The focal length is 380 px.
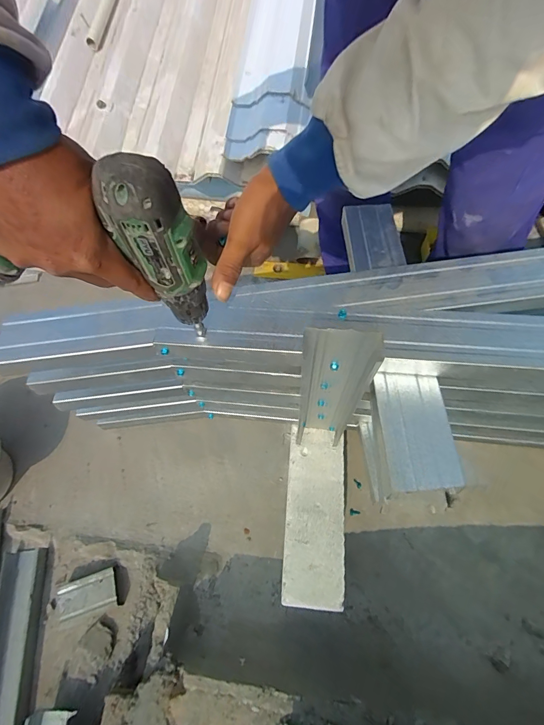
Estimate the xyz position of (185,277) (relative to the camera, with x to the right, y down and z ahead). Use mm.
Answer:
(-72, -70, 313)

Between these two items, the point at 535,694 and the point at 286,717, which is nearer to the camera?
the point at 286,717

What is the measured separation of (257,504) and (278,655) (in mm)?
270

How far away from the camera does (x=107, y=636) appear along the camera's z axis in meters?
0.732

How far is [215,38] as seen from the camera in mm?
1007

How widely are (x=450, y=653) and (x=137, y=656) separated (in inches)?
22.69

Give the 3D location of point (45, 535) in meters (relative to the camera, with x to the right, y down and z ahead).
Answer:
(-0.496, 0.379, 0.825)

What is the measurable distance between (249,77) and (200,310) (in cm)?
78.4

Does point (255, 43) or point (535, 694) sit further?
point (255, 43)

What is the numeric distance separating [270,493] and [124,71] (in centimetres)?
112.4

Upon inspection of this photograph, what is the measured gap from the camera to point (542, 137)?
42.8 cm

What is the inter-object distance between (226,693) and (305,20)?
4.392 feet

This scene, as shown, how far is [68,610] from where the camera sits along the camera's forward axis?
734mm

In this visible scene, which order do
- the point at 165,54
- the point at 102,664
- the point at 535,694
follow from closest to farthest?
the point at 535,694
the point at 102,664
the point at 165,54

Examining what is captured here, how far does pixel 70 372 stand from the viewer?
19.67 inches

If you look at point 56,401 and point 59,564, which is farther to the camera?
point 59,564

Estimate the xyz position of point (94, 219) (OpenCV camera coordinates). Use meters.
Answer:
(-0.125, -0.100, 0.264)

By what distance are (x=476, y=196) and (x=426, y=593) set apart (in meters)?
0.737

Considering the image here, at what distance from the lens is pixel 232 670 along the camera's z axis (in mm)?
655

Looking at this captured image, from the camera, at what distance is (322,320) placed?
45.4 cm

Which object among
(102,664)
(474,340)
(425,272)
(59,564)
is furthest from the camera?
(59,564)

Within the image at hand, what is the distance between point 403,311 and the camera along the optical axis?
0.458 meters

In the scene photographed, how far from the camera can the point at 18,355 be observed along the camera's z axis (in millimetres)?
450
